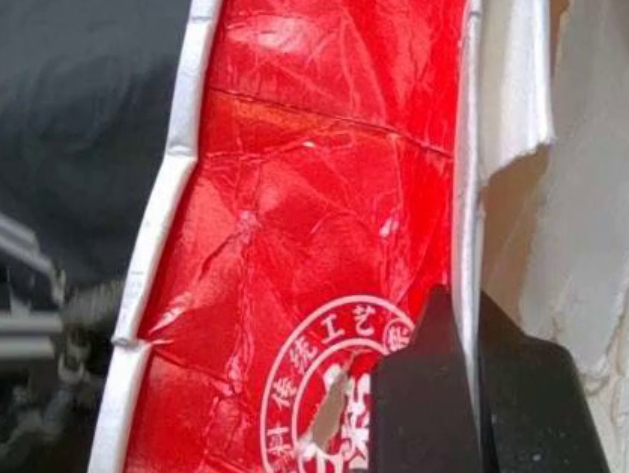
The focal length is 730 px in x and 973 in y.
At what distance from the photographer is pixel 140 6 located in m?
0.933

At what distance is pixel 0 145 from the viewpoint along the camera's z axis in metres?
0.759

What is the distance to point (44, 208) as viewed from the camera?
794 mm

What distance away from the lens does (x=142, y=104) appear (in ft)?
2.702

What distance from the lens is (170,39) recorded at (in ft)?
2.861

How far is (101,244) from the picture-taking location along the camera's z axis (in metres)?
0.836

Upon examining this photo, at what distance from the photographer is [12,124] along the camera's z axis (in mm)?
763
